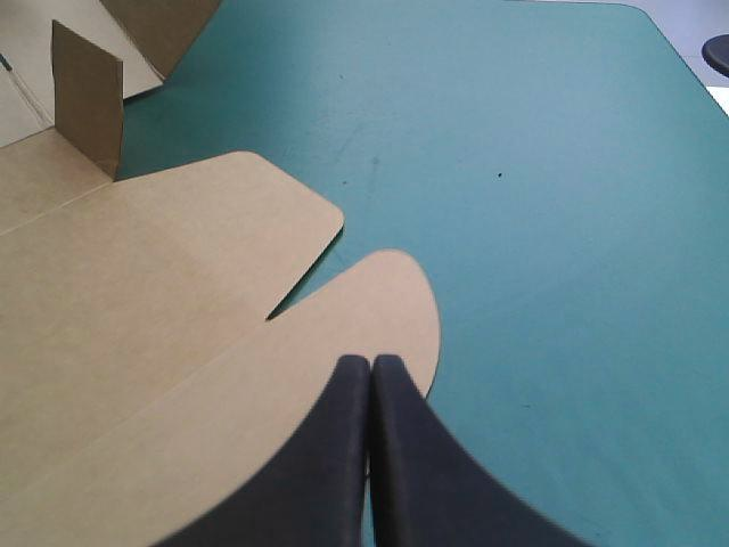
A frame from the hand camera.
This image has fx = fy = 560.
What depth would a depth sensor at the camera report for the point at (654, 503) in cm? No need to be exact. Answer: 26
What is the depth value of the point at (309, 307) in cm? No need to be exact. Answer: 34
Along the viewing direction, how far away is the point at (271, 286) in cm? No need to be exact. Answer: 35
From the camera, how far is the point at (703, 246) in cm? No need to be exact. Answer: 39
Which is farther from the spot the photo was taken from, the point at (257, 23) or the point at (227, 139)? Answer: point at (257, 23)
Let me know the depth of the point at (403, 372). (Unit: cm) No need to be exact. Answer: 11
